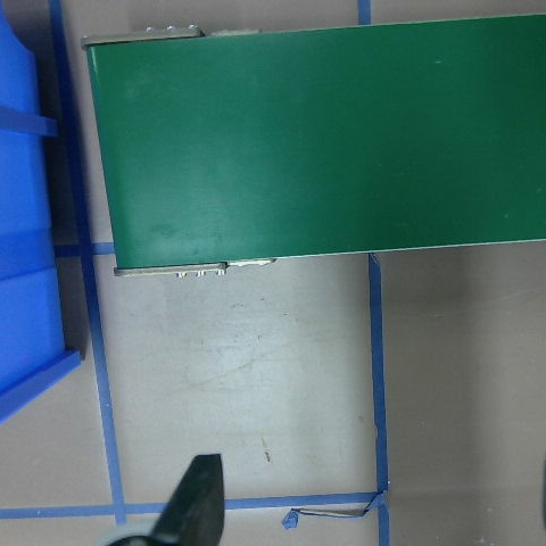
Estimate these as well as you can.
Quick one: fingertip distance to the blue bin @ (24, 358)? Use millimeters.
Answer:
333 mm
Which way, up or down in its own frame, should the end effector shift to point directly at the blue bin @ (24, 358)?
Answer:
down
